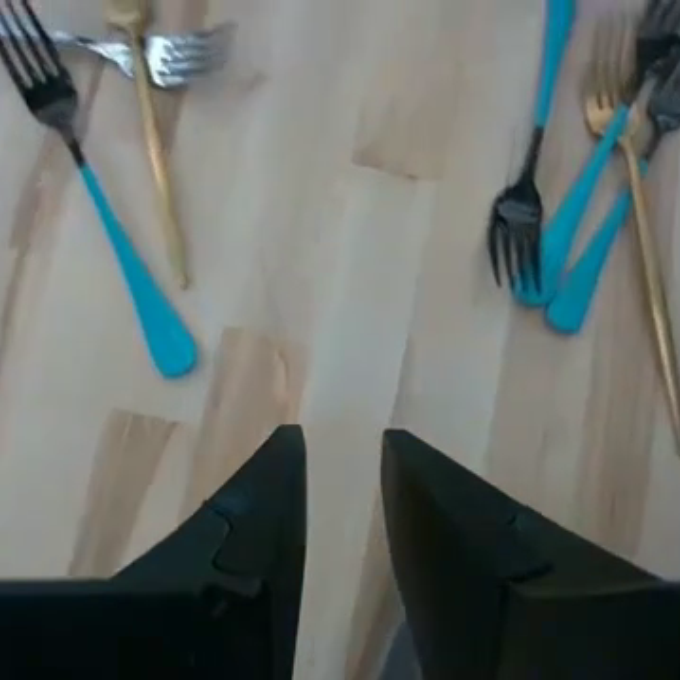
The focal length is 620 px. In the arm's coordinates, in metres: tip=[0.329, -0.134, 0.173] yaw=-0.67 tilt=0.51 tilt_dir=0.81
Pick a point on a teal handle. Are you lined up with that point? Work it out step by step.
Teal handle: at (167, 338)
Where the gripper would land: (293, 449)
Gap right in the image ≈ -0.059 m
Gap up in the image ≈ 0.052 m
Image right, in the arm's axes = (cos(yaw), sin(yaw)) = (cos(-0.67), sin(-0.67)) = (0.784, -0.621)
Image up, in the arm's axes = (-sin(yaw), cos(yaw)) = (0.621, 0.784)
Move = gap right · image right + gap up · image up = -0.059 · (0.784, -0.621) + 0.052 · (0.621, 0.784) = (-0.014, 0.077) m
New position = tip + move = (0.329, -0.134) + (-0.014, 0.077) = (0.315, -0.057) m
Length of the move = √((-0.014)² + 0.077²) = 0.078 m
Lined up (within 0.02 m)? 0.078 ≥ 0.02, so no
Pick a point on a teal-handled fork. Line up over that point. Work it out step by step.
Teal-handled fork: at (42, 76)
Where the gripper would land: (293, 449)
Gap right in the image ≈ -0.125 m
Gap up in the image ≈ 0.183 m
Image right, in the arm's axes = (cos(yaw), sin(yaw)) = (cos(-0.67), sin(-0.67)) = (0.784, -0.621)
Image up, in the arm's axes = (-sin(yaw), cos(yaw)) = (0.621, 0.784)
Move = gap right · image right + gap up · image up = -0.125 · (0.784, -0.621) + 0.183 · (0.621, 0.784) = (0.016, 0.221) m
New position = tip + move = (0.329, -0.134) + (0.016, 0.221) = (0.345, 0.087) m
Length of the move = √(0.016² + 0.221²) = 0.222 m
Lined up already (within 0.02 m)? 0.222 ≥ 0.02, so no
